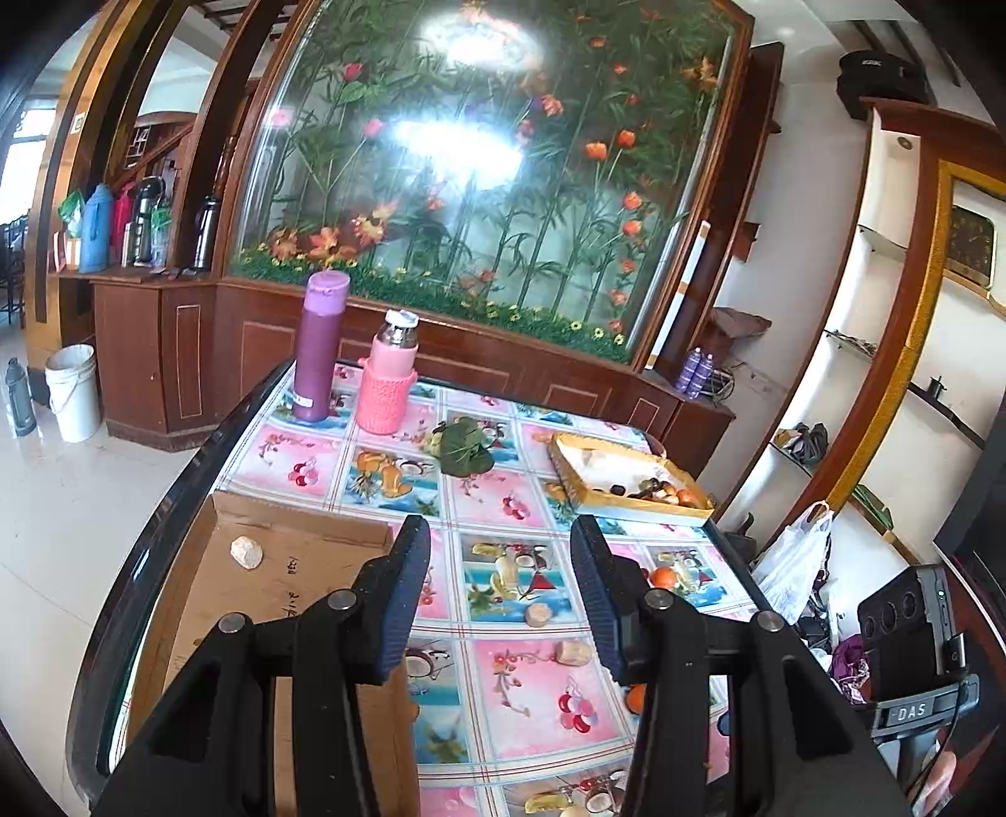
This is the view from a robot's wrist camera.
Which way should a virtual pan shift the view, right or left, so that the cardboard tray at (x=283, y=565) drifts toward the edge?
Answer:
right
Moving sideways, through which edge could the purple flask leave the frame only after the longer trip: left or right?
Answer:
right
